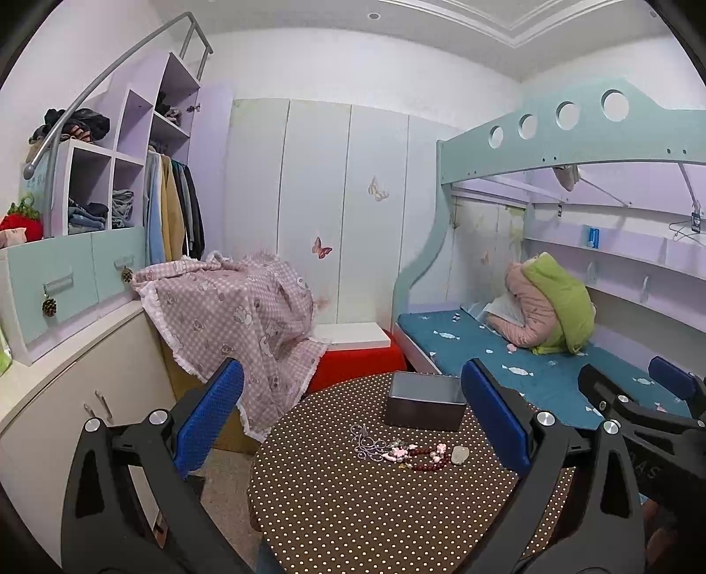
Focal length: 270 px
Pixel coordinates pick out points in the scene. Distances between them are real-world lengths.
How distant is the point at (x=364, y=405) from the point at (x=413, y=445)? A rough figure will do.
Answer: approximately 14 centimeters
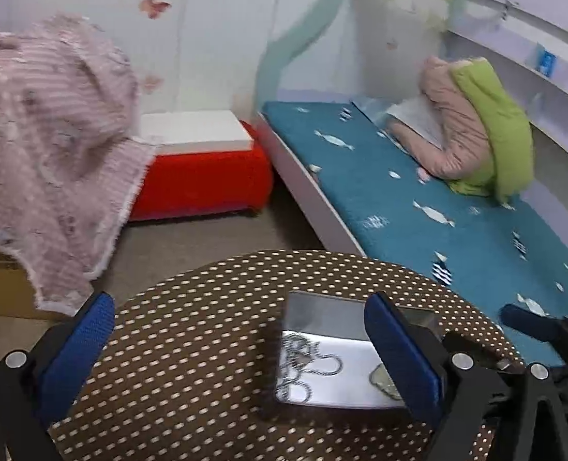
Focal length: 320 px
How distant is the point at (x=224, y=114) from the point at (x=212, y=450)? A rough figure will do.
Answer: approximately 136 centimeters
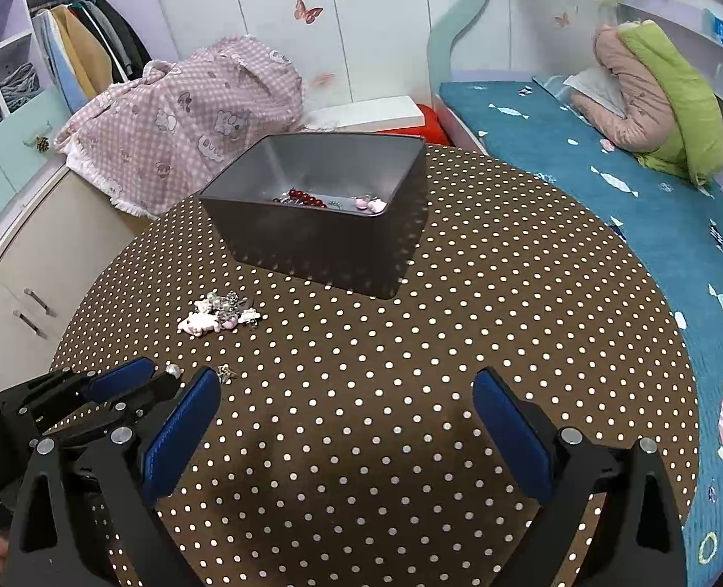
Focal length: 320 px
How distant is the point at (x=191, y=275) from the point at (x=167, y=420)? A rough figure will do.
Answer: approximately 21 centimeters
